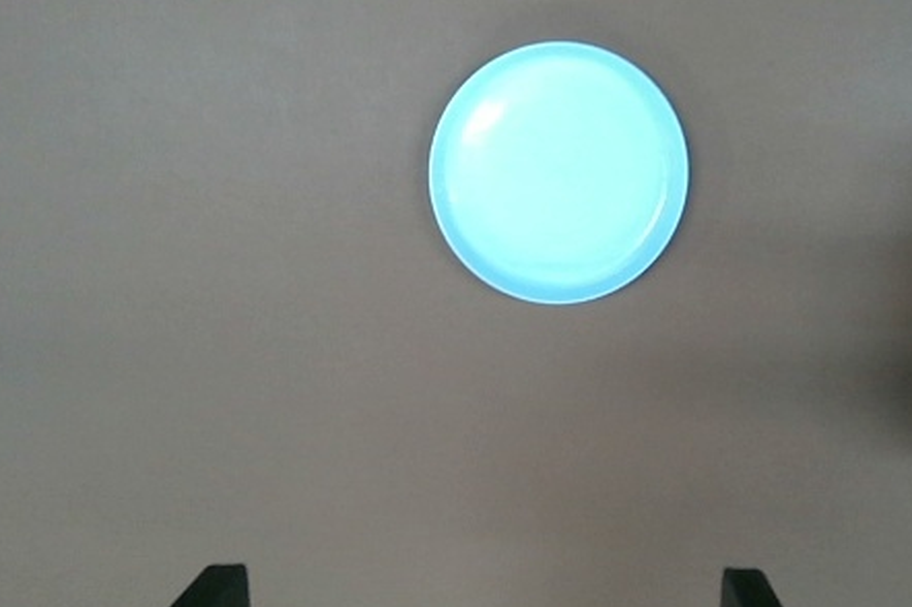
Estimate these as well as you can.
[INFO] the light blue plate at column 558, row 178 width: 0.19 meters
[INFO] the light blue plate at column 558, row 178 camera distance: 0.59 meters
